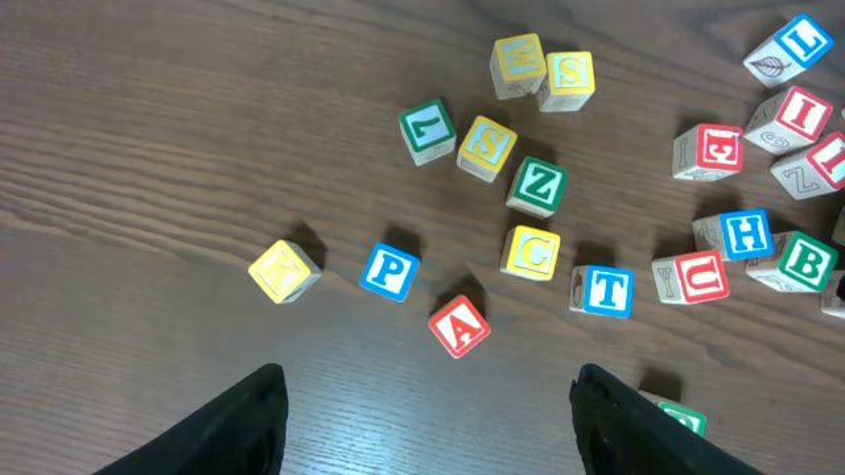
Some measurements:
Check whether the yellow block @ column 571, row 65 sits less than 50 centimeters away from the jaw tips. Yes.
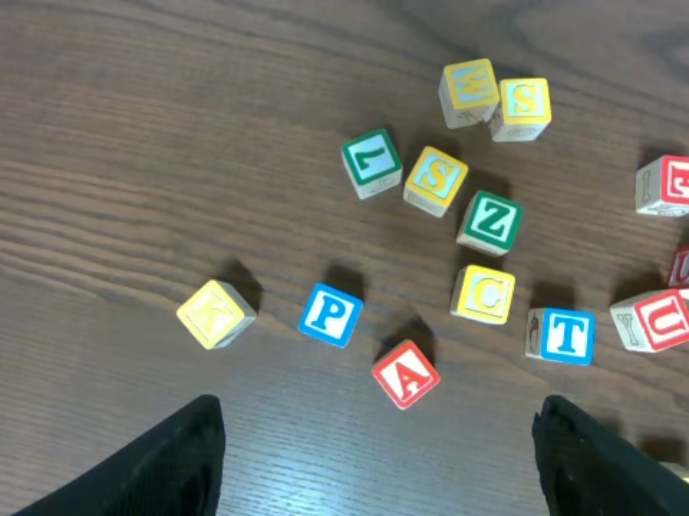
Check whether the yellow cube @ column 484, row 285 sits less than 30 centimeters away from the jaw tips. Yes.
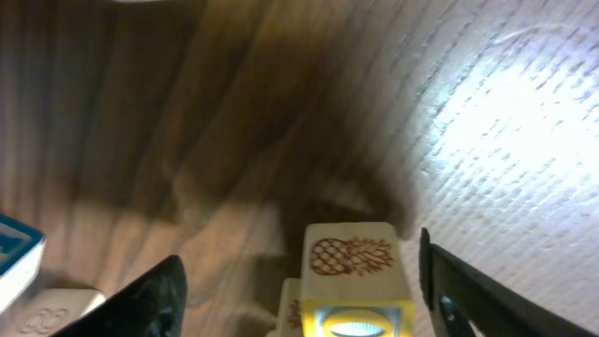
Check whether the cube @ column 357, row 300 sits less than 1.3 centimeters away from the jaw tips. No.
